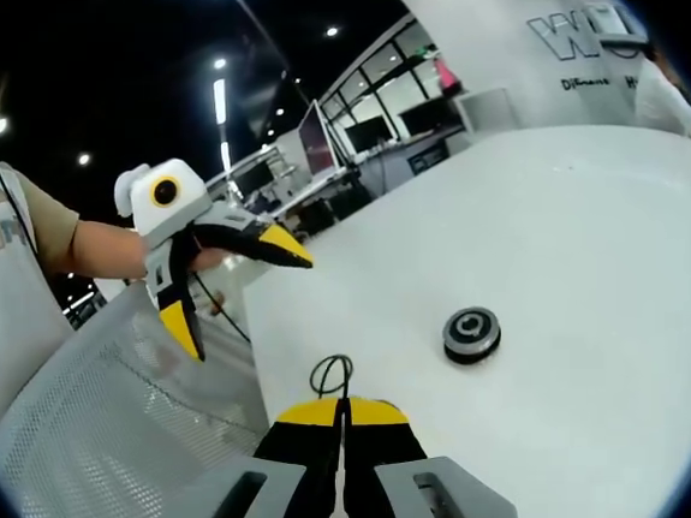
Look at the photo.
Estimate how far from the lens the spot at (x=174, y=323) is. It's roughly 5.8 in from the lens.
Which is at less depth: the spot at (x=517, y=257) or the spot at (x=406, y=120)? The spot at (x=517, y=257), by the look of it.
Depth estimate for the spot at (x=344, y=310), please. It's about 11.4 in away.
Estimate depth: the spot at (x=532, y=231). 9.3 in or so.
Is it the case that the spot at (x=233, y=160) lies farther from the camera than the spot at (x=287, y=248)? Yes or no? Yes
